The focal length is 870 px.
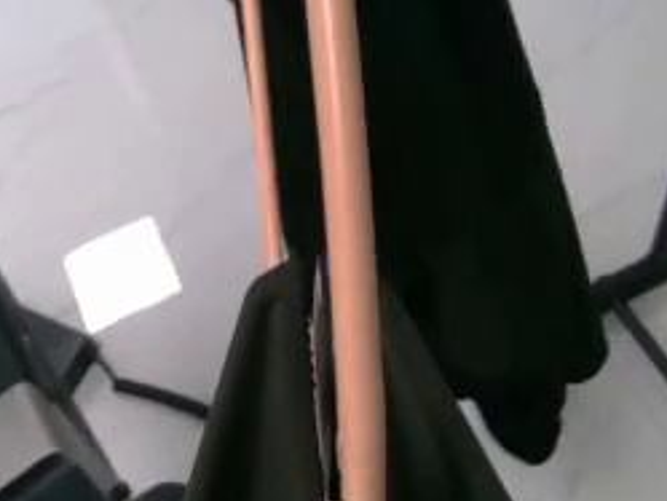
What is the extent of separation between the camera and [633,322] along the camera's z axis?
46.05 inches

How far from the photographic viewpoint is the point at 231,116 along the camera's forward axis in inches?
56.91

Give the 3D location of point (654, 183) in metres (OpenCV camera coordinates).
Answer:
(0.445, -0.091, 1.277)

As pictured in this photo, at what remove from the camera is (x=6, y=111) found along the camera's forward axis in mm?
1512

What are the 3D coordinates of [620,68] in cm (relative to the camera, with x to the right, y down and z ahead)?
(42.7, -27.2, 138.4)

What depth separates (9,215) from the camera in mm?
1401

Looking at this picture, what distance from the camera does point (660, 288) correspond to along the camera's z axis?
119.6 centimetres

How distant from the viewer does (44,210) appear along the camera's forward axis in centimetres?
139.5

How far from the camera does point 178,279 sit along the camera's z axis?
1.29 m

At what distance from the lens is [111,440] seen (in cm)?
119.9

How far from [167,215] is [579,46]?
0.69 m

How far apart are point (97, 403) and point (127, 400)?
0.05 metres

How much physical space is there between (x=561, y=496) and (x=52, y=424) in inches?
30.81

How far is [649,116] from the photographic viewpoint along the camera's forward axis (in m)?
1.33

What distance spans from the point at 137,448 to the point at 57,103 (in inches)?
25.91

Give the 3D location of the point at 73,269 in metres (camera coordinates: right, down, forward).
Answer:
(-0.410, 0.030, 1.331)
